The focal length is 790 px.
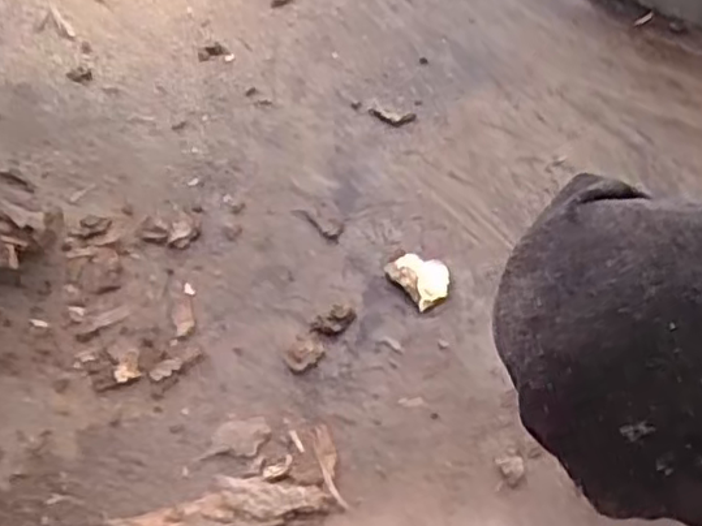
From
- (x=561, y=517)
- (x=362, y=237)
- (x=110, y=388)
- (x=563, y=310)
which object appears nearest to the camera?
(x=563, y=310)

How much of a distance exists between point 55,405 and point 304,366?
23.0cm

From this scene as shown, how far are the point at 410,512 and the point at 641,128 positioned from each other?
53.3cm

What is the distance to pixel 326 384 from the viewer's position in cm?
74.6

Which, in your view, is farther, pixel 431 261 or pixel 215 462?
pixel 431 261

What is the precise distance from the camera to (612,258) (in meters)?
0.345

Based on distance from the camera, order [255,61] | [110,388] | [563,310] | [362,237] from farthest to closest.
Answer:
[255,61]
[362,237]
[110,388]
[563,310]

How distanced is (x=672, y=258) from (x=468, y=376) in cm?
41.4

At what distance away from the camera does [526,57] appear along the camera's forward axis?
100.1 cm

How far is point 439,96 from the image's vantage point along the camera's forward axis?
3.113 ft

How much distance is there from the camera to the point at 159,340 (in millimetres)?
772

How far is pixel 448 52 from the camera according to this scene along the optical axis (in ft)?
3.301

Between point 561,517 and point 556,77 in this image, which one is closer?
point 561,517

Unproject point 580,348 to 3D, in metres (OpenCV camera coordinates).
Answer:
(0.102, 0.038, 0.343)

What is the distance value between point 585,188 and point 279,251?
18.21 inches

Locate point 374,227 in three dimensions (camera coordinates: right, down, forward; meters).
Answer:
(0.025, -0.038, 0.841)

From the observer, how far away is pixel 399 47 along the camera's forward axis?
38.86 inches

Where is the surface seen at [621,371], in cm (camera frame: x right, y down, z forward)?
(12.0, 4.8, 33.9)

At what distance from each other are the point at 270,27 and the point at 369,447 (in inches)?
22.76

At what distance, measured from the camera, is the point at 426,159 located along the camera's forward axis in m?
0.895

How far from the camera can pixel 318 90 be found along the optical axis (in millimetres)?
954

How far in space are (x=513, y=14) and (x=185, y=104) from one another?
0.455m

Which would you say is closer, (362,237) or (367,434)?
(367,434)
